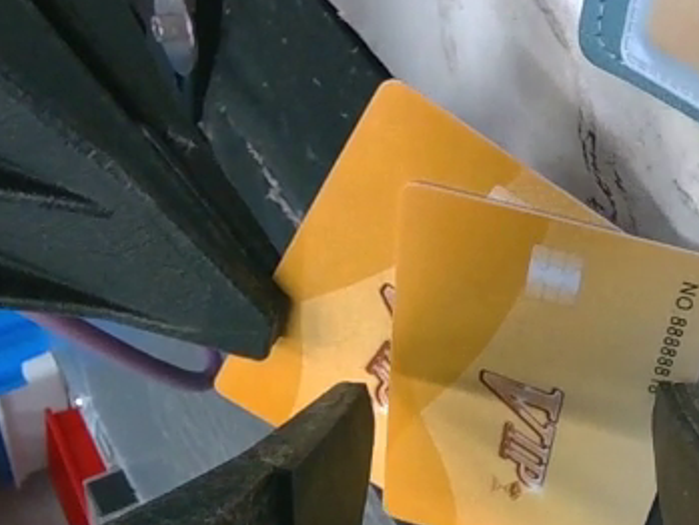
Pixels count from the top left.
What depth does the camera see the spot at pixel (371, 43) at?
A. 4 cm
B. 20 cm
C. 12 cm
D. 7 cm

B.

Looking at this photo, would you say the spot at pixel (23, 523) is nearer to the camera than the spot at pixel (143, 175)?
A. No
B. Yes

A.

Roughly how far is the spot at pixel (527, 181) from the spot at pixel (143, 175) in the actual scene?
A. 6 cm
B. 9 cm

A.

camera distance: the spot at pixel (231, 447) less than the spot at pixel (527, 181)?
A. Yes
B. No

B.

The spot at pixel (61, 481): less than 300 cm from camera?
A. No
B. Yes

B.

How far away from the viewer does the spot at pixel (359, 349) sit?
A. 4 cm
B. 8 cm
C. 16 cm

C.

